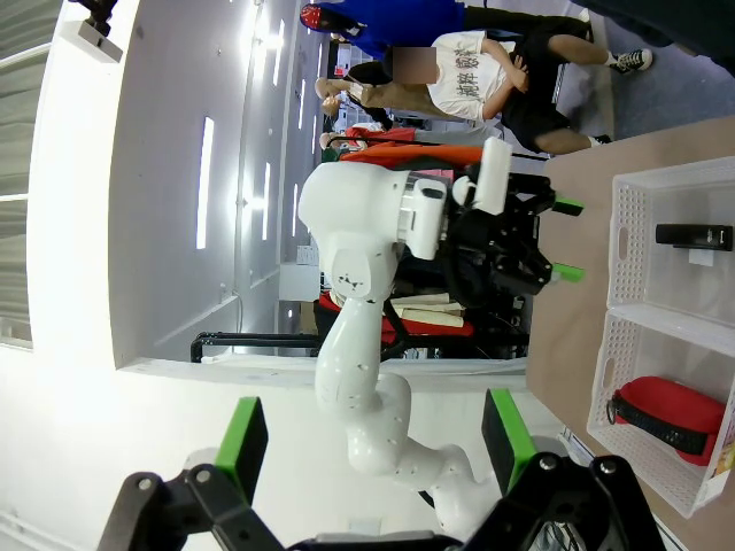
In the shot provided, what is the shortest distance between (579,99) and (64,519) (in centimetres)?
418.9

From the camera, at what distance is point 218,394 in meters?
1.734

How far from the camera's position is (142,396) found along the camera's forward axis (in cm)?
175.1

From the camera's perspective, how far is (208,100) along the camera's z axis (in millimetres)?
2817

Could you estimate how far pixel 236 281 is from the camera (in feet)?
11.898

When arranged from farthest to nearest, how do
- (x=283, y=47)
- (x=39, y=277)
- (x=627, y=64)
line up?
(x=283, y=47) > (x=39, y=277) > (x=627, y=64)

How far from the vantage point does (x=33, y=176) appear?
5.278ft

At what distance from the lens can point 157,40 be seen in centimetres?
192.5

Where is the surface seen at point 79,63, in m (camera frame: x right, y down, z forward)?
(-1.485, -1.124, 1.555)

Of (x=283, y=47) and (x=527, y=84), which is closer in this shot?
(x=527, y=84)

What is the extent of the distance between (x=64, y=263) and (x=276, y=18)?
158.73 inches

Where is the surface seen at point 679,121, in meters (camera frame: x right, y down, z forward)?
(1.291, -0.670, 1.292)

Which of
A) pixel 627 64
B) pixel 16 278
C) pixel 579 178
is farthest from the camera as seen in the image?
pixel 16 278

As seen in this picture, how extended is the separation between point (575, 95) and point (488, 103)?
0.704m

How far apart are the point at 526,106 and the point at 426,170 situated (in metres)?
0.644

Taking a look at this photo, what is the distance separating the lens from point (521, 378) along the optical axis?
7.089ft

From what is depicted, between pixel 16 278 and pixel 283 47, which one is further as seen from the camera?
pixel 283 47

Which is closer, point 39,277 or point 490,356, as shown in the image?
point 39,277

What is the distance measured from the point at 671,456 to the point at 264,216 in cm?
431.6

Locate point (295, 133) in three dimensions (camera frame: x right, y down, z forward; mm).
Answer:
(-979, -1993, 5301)

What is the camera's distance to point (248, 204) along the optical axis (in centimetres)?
389.4

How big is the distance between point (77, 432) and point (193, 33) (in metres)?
2.666

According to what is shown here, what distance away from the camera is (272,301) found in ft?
15.540
